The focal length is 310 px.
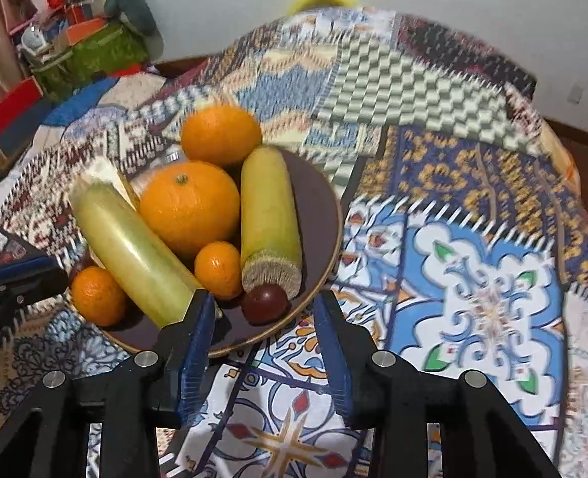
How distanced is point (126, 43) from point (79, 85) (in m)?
0.330

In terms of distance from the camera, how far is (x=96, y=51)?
1.065m

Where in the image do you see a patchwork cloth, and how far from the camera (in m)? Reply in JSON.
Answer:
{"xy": [474, 294], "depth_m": 0.168}

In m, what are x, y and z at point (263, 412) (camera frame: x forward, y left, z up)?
(0.138, 0.013, -0.085)

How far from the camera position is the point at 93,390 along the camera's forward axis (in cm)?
6.0

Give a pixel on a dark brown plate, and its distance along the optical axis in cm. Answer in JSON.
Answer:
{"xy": [322, 213], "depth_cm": 20.3}

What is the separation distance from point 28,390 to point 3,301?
0.300 feet

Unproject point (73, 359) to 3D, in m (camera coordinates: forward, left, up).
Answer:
(0.162, 0.145, -0.084)

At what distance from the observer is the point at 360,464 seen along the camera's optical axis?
0.115m

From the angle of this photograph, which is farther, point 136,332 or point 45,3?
point 45,3

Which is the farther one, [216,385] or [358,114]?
[358,114]

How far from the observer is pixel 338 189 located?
0.765 feet

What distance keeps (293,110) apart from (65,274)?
28.1cm

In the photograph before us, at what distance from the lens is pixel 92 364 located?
16.1 centimetres

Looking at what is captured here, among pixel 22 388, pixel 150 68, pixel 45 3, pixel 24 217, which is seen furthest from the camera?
pixel 45 3

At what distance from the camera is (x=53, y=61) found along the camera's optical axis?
101.6 cm

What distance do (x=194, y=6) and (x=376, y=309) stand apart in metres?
1.587

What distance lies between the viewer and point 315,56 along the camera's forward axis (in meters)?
0.397

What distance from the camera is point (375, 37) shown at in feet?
1.319
